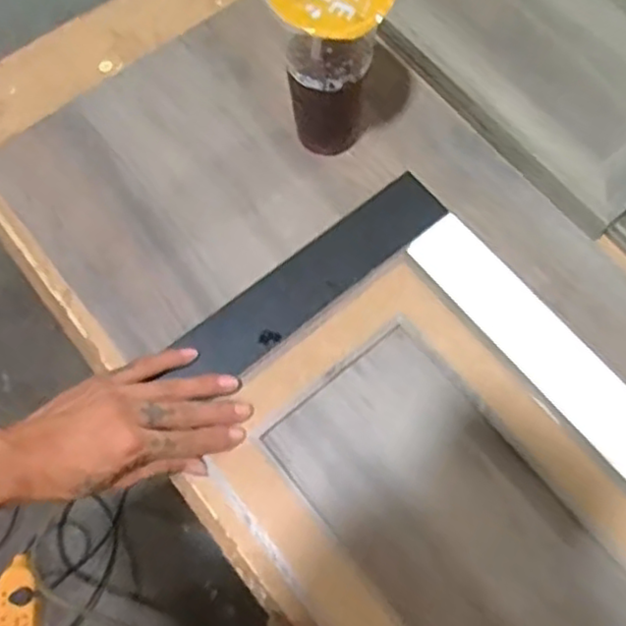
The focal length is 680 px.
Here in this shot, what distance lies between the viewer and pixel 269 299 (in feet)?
1.80

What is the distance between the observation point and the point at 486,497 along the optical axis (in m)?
0.50

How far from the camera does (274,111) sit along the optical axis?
2.087 feet

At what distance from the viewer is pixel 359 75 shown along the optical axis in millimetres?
508

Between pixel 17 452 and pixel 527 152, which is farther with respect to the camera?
pixel 527 152

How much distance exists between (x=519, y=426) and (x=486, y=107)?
26.8 centimetres

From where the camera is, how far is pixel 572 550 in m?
0.48

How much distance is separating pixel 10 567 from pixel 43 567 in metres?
0.06

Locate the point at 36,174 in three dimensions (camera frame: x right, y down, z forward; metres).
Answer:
(-0.246, -0.124, 0.611)

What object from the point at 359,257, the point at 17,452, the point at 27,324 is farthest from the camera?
the point at 27,324

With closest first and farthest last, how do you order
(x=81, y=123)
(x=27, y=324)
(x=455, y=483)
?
(x=455, y=483), (x=81, y=123), (x=27, y=324)

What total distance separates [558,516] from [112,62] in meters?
0.55

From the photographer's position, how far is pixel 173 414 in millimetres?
492

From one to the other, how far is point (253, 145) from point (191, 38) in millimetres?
133

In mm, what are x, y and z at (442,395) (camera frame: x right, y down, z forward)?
(100, 63, 529)

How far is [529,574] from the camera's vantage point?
48.2cm

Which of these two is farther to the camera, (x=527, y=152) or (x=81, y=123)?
(x=81, y=123)

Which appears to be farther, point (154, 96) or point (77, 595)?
point (77, 595)

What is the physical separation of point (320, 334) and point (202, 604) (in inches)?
36.48

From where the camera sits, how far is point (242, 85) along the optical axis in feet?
2.13

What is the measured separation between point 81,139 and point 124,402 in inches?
11.32

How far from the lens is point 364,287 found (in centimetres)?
55.4

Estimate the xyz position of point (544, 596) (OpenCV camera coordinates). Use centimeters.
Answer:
(16.0, 19.5, 47.8)
